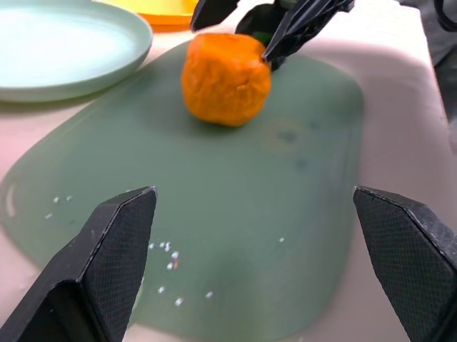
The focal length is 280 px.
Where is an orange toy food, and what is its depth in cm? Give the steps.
Location: (226, 80)
Edges: (226, 33), (226, 125)
Size in pixels = 125 - 33 = 92 px
Physical size ≈ 6.6 cm
Distance = focal length · physical size / size in pixels = 280 · 6.6 / 92 = 20.1 cm
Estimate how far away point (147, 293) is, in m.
0.130
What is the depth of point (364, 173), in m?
0.202
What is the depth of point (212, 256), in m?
0.145
